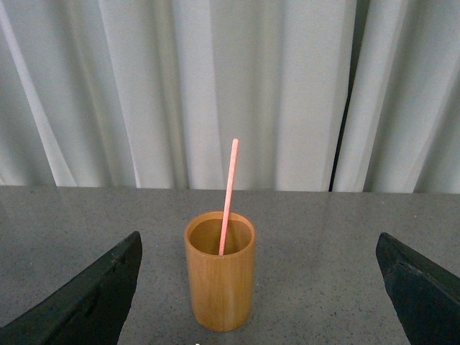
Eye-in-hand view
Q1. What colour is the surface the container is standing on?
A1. Dark grey

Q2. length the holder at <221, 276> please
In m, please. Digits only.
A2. 0.147

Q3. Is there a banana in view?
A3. No, there isn't.

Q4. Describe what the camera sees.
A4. A round, open-topped container stands on a flat surface with a thin stick leaning inside it. Pleated curtains hang behind it, and dark gripper fingers show at the left and right edges.

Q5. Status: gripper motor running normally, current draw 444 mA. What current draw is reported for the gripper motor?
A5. 444 mA

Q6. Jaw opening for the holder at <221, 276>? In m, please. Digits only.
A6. 0.074

